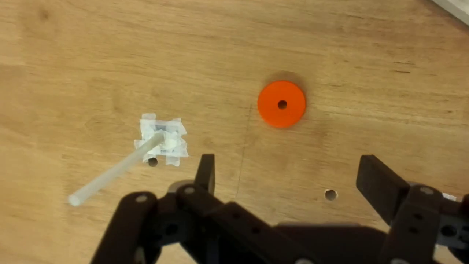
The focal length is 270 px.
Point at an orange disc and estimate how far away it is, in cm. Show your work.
Position in the image: (280, 100)
Endpoints: (257, 104), (305, 104)
Apparent span = 305 - 257 = 48 px
Real span: about 3.7 cm
Depth = focal length * real span / apparent span = 270 * 3.7 / 48 = 20.8 cm
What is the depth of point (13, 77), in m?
0.242
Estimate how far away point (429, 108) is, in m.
0.205
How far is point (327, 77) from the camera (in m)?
0.209
